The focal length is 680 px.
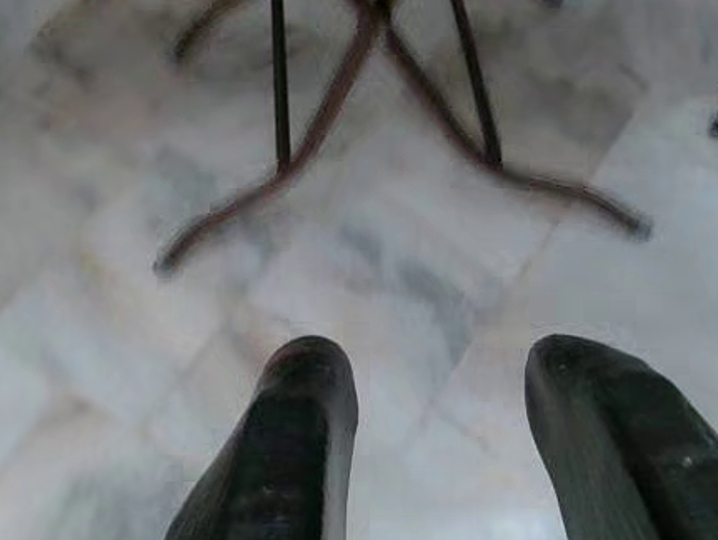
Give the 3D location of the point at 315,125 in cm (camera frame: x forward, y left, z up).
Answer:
(70.8, 4.5, 14.8)

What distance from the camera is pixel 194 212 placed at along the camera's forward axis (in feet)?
3.10

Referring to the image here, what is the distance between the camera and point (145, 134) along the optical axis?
103.5 cm

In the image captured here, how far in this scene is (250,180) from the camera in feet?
3.17

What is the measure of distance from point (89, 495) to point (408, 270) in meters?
0.47

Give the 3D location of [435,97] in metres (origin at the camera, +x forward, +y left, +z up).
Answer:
(0.664, -0.074, 0.167)

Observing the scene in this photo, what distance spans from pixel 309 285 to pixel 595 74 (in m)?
0.54

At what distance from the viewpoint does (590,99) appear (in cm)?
99.1

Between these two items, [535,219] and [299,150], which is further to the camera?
[535,219]

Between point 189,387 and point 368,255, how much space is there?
11.07 inches

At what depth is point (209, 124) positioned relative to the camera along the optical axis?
1035mm

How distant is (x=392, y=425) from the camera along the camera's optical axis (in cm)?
76.4

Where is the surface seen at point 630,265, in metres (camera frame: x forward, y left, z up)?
(0.844, -0.343, 0.005)

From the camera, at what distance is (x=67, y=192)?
0.99 m

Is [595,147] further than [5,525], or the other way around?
[595,147]

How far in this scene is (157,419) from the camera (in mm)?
799

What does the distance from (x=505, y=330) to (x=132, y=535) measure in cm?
49.1

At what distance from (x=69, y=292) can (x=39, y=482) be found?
0.25m

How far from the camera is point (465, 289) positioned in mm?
846

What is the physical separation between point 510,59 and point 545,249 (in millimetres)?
348

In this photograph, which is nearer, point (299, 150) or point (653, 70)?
point (299, 150)
